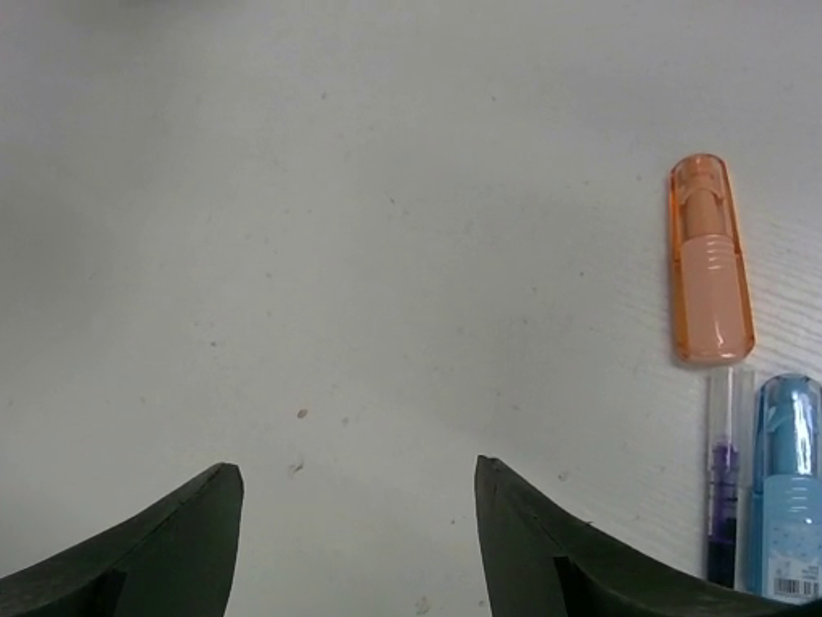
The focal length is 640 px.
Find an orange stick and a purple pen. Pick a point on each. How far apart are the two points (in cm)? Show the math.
Orange stick: at (711, 258), depth ≈ 24.1 cm
Purple pen: at (725, 468), depth ≈ 23.6 cm
Difference in the image plane ≈ 7.9 cm
Depth difference = 24.1 − 23.6 = 0.5 cm
Distance = √(difference in the image plane² + depth difference²) = √(7.9² + 0.5²) = 7.9 cm
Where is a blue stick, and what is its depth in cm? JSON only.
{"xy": [790, 485], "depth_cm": 22.0}
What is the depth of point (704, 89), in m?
0.264
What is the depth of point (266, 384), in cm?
33.1
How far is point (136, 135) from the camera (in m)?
0.400
